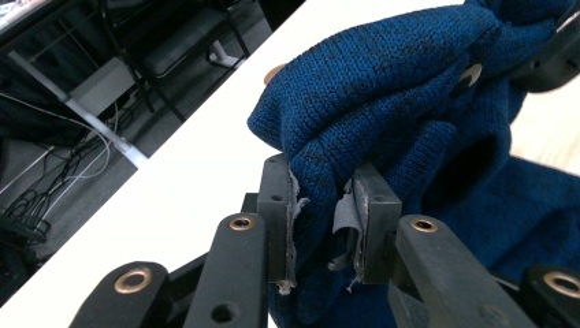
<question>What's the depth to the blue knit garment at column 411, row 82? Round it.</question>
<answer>about 11 cm</answer>
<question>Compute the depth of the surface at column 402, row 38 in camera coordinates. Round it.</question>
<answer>about 10 cm</answer>
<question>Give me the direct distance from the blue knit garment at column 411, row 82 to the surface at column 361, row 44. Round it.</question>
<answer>about 2 cm</answer>
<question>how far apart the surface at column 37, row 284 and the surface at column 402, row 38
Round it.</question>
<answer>about 44 cm</answer>
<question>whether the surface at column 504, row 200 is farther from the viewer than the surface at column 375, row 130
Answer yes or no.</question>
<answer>yes</answer>
